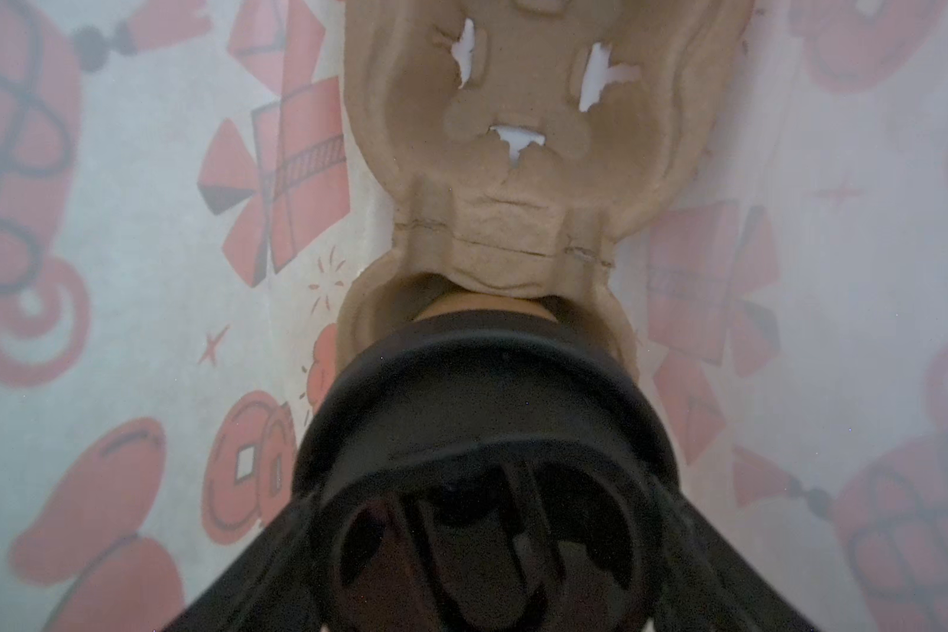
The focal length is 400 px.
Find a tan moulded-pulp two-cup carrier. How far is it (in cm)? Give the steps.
Pixel: (556, 37)
Edge pixels: (356, 141), (702, 149)
Size in pixels = √((702 - 356)² + (149 - 141)²) = 346 px
Real size ≈ 10.3 cm
Depth = focal length × real size / size in pixels = 400 × 10.3 / 346 = 11.9 cm
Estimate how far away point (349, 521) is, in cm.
6.9
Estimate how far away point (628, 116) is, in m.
0.122
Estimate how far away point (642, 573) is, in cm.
7.5
